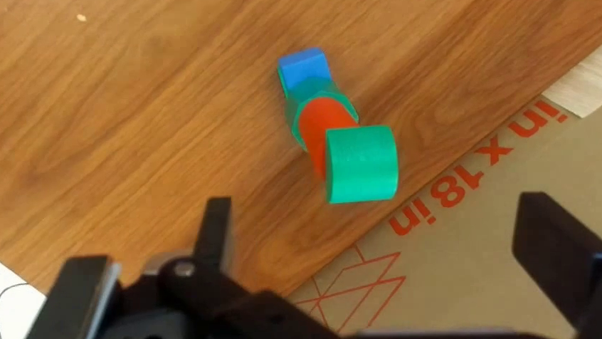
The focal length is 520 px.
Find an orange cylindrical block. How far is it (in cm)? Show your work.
Position in the image: (324, 115)
Opposite edges: (308, 152), (339, 102)
Size in pixels = sqrt((339 - 308)^2 + (152 - 102)^2) = 59 px
Physical size: about 3.2 cm
Depth = focal length * physical size / size in pixels = 520 * 3.2 / 59 = 28.2 cm
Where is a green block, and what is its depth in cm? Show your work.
Position in the image: (362, 156)
Opposite edges: (358, 126), (364, 201)
Size in pixels = sqrt((364 - 358)^2 + (201 - 126)^2) = 75 px
Physical size: about 3.3 cm
Depth = focal length * physical size / size in pixels = 520 * 3.3 / 75 = 22.9 cm
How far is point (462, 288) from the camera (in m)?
0.350
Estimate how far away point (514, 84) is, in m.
0.395
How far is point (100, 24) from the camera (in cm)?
35.4
